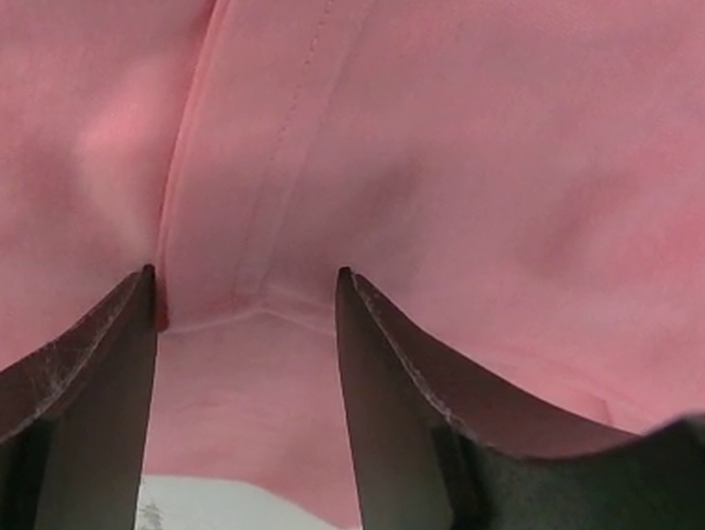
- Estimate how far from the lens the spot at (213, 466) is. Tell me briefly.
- It's about 7.5 inches away.
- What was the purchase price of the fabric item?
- The photo cannot show that.
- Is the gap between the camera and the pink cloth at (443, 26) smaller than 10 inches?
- Yes.
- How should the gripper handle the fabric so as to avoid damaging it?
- It should pinch a fold of the fabric gently and lift it slowly, without pulling hard on the stitching.
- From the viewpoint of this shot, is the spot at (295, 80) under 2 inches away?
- No.
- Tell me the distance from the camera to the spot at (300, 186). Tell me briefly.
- It's about 5.5 inches away.
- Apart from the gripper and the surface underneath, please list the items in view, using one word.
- Cloth
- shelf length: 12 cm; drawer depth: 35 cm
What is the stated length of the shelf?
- 12 cm
